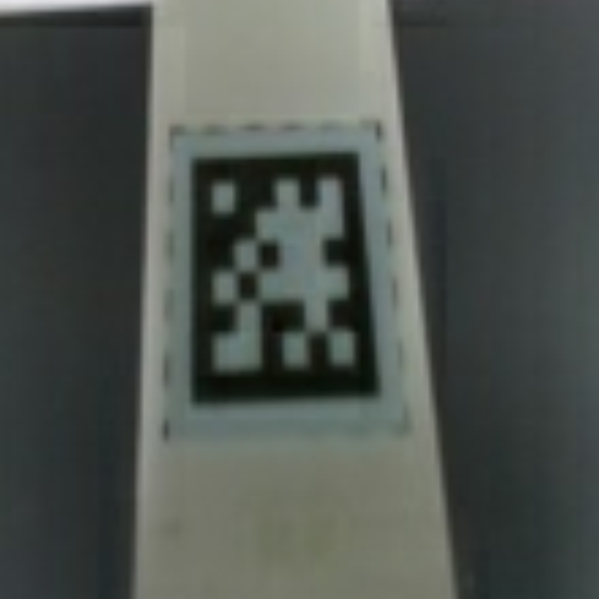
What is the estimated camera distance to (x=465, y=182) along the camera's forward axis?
0.27 m

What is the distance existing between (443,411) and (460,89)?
0.09m

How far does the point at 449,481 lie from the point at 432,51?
0.394ft

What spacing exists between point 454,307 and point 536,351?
0.03m

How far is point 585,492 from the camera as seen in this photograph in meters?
0.34

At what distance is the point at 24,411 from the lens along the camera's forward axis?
0.31 m

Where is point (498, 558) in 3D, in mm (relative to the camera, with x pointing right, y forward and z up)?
(81, 358, -59)

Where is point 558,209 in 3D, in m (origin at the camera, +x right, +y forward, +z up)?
(0.081, 0.277, 0.016)

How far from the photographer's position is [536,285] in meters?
0.29

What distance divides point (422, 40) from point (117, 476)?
6.03 inches

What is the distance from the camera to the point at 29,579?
1.158 feet

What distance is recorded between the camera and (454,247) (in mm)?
282

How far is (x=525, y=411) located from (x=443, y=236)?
0.205 feet

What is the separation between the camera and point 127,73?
0.808ft

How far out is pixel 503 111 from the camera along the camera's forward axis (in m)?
0.26

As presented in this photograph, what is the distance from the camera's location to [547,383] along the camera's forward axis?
0.31 metres

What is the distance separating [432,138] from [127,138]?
9.2cm

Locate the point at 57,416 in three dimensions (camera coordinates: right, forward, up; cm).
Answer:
(-8.9, 30.9, -2.4)
